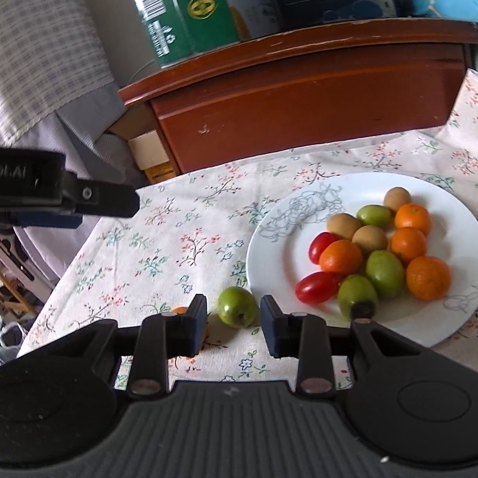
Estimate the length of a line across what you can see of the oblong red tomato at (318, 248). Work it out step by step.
Real size ≈ 2.7 cm
Endpoints: (309, 259), (331, 233)
Size in the image = √((331 − 309)² + (259 − 233)²) = 34 px
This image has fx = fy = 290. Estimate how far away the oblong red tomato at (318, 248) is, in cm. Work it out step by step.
Depth = focal length × real size ÷ size in the image = 290 × 2.7 ÷ 34 = 23.0 cm
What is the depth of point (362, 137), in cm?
34.0
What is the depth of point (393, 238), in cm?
19.1
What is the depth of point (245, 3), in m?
0.300
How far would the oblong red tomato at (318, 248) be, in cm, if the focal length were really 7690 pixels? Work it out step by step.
Depth = focal length × real size ÷ size in the image = 7690 × 2.7 ÷ 34 = 610.7 cm
